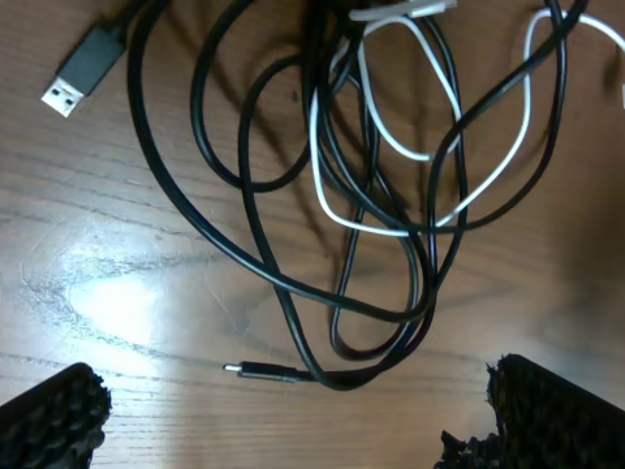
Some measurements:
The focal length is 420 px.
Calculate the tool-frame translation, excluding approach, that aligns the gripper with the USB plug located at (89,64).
left 8.5 cm / up 5.9 cm
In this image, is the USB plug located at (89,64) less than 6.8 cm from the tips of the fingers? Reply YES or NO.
NO
